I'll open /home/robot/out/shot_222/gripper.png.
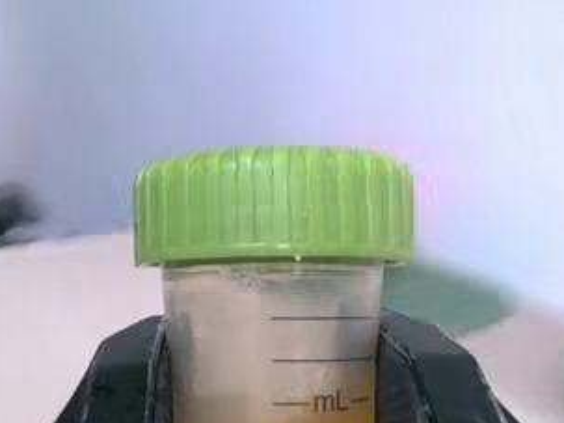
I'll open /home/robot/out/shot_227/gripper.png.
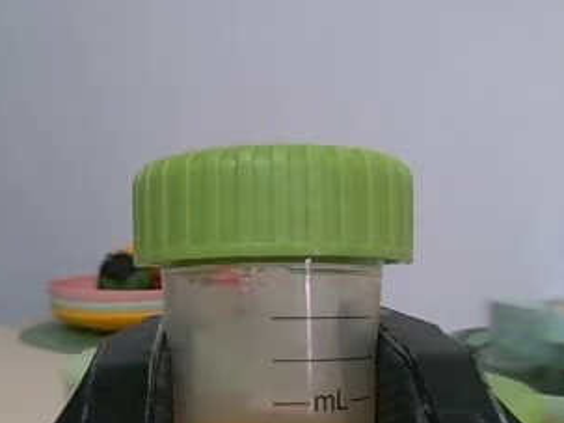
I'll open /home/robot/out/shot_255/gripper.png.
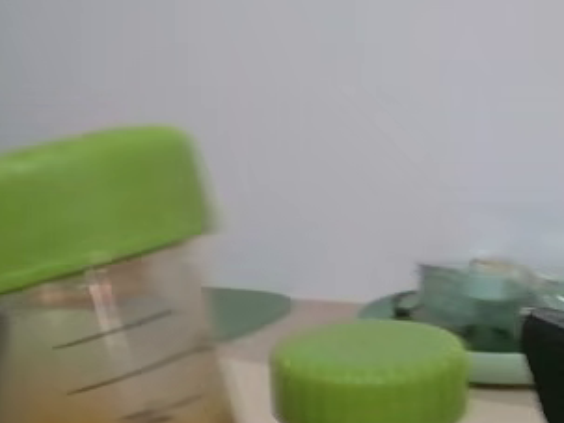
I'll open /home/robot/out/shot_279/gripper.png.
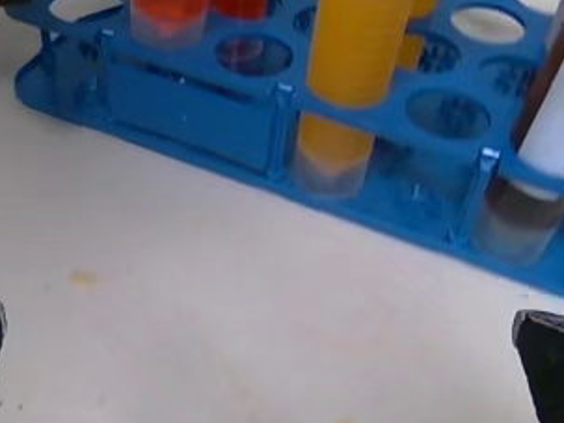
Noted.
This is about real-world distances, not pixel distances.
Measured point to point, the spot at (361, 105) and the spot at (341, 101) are 7 mm apart.
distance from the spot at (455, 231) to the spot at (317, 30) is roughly 86 mm
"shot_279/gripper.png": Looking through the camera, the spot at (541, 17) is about 315 mm away.
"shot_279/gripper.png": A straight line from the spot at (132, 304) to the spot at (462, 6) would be 184 mm long.
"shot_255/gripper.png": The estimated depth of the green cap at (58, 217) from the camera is 74 mm.
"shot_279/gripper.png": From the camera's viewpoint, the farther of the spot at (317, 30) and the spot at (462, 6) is the spot at (462, 6).
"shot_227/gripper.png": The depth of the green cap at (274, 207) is 81 mm.
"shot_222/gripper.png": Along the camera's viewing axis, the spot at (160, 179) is 88 mm out.
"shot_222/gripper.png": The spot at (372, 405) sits 91 mm from the camera.
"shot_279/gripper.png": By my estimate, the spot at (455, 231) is 273 mm from the camera.
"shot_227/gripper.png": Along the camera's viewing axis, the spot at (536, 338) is 466 mm out.
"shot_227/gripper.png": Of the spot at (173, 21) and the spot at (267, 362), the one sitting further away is the spot at (173, 21).
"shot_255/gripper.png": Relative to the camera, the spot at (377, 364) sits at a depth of 126 mm.
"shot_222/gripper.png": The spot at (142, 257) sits 90 mm from the camera.
